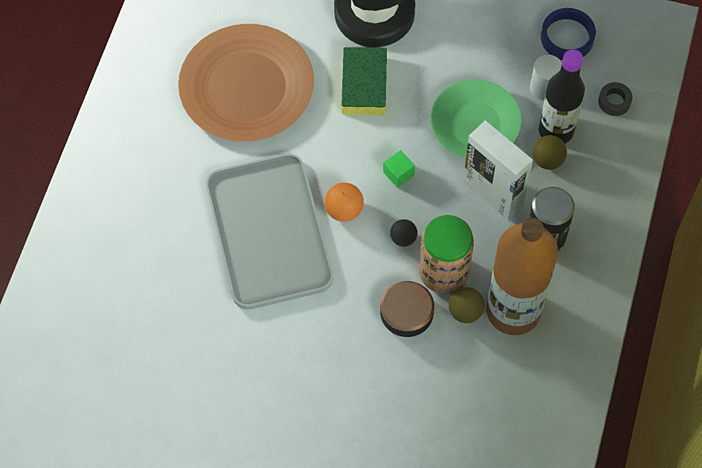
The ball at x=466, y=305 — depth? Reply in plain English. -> It's 2.36 m away.
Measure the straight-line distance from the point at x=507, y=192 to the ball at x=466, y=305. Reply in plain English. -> It's about 0.19 m.
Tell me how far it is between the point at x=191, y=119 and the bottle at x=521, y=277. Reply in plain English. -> 0.67 m or so.
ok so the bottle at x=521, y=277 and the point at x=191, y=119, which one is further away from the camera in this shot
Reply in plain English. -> The point at x=191, y=119 is further.
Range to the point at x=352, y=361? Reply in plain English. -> I'd say 2.38 m.
